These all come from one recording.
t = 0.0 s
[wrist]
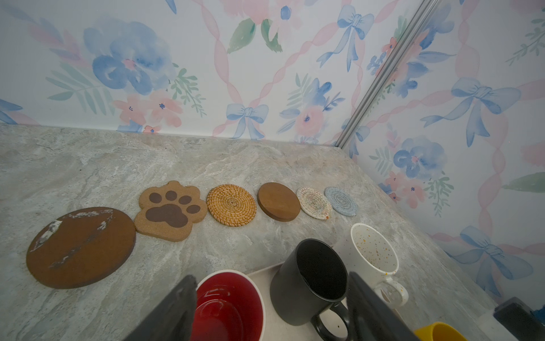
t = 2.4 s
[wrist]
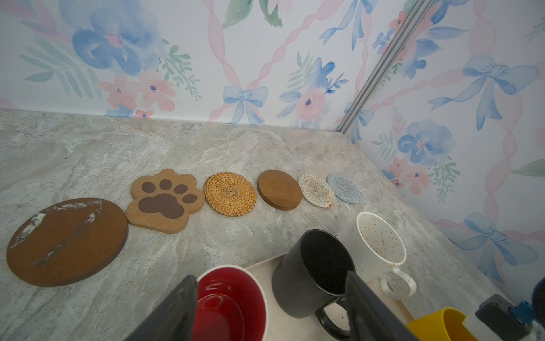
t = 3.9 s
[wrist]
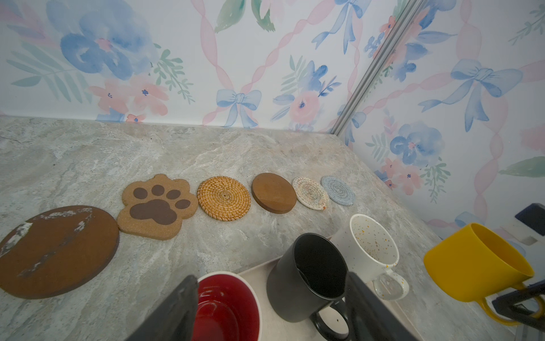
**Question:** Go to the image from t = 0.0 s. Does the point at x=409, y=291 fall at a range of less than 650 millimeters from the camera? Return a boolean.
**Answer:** True

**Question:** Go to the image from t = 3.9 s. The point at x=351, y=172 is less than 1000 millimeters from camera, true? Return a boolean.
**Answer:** True

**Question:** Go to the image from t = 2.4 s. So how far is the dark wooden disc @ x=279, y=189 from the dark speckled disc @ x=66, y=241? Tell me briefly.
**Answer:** approx 340 millimeters

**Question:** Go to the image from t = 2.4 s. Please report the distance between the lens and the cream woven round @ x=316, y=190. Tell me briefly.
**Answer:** Roughly 486 millimeters from the viewpoint.

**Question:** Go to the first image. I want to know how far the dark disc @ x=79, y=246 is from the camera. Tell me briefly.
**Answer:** Maybe 253 millimeters.

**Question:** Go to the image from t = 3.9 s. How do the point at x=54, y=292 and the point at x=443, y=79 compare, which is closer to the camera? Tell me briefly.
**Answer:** The closer one is the point at x=54, y=292.

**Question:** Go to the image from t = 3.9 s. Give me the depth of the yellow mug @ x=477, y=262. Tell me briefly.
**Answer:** The yellow mug @ x=477, y=262 sits about 264 millimeters away.

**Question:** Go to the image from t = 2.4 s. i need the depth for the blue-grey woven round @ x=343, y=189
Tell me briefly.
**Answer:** I'd estimate 539 millimeters.

